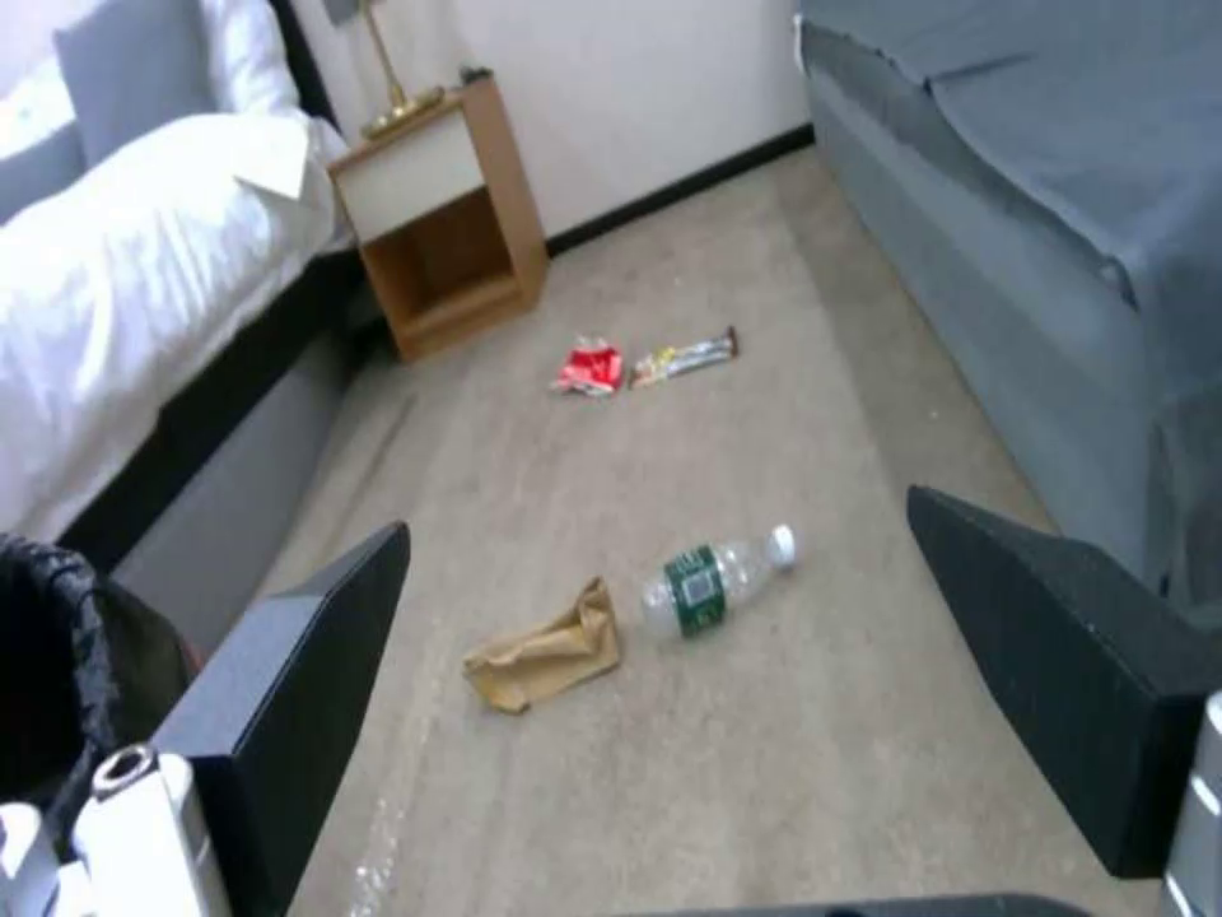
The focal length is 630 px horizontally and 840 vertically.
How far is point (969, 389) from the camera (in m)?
0.816
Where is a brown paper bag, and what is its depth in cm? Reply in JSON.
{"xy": [516, 673], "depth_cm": 72.5}
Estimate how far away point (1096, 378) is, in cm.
44.8
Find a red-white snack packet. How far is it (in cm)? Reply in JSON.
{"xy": [592, 371], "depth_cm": 123.8}
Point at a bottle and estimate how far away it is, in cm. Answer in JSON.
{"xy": [710, 581], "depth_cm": 68.3}
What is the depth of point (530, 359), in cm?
147.3
